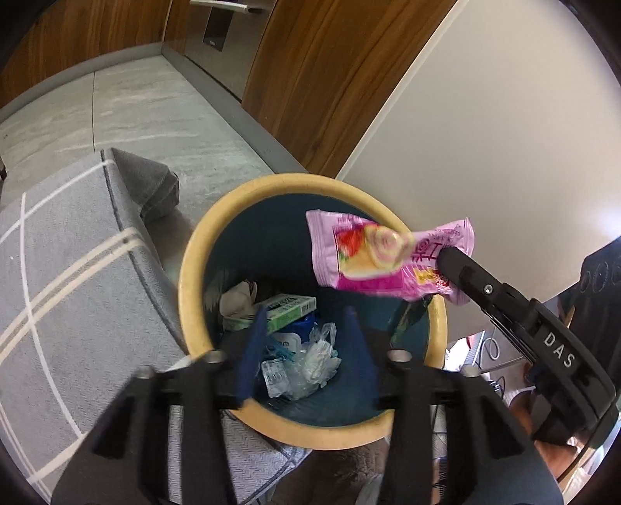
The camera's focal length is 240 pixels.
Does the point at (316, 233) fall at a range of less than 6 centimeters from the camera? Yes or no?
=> no
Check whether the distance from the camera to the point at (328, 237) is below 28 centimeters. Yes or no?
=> yes
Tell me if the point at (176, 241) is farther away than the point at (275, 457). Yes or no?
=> yes
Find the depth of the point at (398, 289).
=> 12.0 centimeters
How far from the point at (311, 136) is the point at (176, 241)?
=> 35.3 centimeters
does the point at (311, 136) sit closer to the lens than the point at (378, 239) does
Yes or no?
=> no
